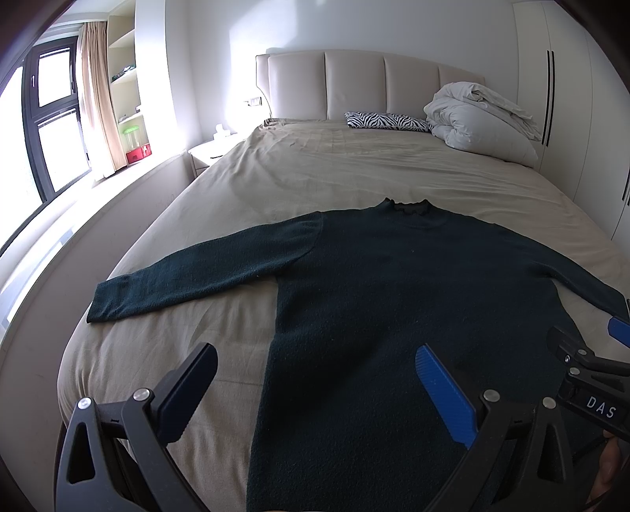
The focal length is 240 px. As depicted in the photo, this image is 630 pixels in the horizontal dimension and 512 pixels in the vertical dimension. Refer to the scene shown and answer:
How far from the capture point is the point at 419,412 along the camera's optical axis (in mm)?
190

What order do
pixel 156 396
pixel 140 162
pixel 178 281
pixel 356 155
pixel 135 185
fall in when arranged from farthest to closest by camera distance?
pixel 140 162, pixel 135 185, pixel 356 155, pixel 178 281, pixel 156 396

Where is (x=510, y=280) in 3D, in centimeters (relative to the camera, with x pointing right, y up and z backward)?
(32.3, -1.1, -30.8)

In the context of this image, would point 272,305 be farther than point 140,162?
No

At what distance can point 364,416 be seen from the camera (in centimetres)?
19.5

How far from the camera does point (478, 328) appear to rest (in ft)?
0.830

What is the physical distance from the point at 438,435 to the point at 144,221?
62.85 inches

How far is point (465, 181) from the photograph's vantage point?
2.083 feet

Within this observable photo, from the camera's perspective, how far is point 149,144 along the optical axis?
1.442 m

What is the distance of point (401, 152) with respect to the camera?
87.7cm

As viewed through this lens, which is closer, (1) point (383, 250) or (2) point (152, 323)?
(2) point (152, 323)

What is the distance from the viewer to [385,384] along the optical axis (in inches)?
8.53

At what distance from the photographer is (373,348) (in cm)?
25.1

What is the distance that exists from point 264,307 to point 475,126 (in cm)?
128.1

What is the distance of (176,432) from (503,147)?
1.505 meters

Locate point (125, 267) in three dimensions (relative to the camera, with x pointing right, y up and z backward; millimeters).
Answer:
(-380, 13, -379)

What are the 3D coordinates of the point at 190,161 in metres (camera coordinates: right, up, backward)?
(-0.972, 0.877, -1.574)

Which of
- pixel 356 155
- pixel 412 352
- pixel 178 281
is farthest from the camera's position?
pixel 356 155

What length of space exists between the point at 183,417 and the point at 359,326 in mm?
225

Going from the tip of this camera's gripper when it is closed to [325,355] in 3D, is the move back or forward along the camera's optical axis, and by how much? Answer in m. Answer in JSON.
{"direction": "forward", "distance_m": 0.112}

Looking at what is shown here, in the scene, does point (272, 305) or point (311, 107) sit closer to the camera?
point (272, 305)

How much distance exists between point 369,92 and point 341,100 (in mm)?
222

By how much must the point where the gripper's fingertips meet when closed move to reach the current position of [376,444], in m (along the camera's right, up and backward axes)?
(0.055, -0.116, -0.041)

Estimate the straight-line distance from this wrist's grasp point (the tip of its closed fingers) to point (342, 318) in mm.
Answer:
155

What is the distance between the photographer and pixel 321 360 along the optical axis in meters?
0.238

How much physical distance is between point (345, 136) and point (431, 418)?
1.273 metres

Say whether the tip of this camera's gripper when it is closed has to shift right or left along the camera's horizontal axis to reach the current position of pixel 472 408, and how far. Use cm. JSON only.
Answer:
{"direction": "right", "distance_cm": 5.2}
